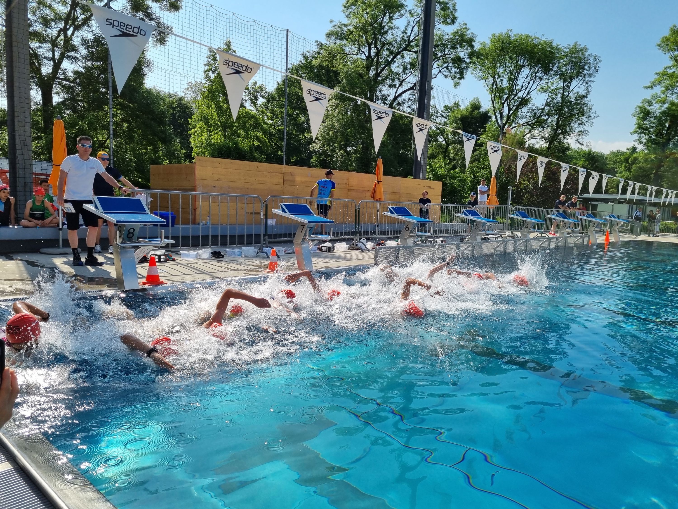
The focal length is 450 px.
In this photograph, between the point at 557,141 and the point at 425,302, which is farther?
the point at 557,141

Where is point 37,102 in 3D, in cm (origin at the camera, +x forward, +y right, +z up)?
(1741, -1176, 591)

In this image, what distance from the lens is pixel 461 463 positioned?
257 cm

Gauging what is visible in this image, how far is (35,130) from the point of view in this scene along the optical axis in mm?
17156

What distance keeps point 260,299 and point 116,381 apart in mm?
1433

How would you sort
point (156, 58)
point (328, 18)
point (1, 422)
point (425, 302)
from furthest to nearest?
point (328, 18)
point (156, 58)
point (425, 302)
point (1, 422)

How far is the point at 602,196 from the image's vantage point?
35844mm

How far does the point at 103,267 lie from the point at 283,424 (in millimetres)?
4867

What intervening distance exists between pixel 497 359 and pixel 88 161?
5.88 m

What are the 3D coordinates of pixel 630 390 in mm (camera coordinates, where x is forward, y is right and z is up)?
(3709, 2422, -1125)

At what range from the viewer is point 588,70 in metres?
36.6

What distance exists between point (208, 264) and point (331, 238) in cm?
377

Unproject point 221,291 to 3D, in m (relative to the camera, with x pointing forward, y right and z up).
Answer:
(5.66, -1.49, -0.47)

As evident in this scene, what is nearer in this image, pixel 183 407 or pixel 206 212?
pixel 183 407

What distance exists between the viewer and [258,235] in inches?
437

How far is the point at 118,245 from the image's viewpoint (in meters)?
5.21

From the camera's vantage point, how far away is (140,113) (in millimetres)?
19844

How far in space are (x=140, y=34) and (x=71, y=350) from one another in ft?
15.0

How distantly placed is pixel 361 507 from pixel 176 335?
2670 mm

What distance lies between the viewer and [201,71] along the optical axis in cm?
1174

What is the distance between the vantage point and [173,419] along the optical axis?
9.48ft

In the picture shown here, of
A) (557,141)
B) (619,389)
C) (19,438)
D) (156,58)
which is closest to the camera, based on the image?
(19,438)

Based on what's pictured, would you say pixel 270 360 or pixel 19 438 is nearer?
pixel 19 438
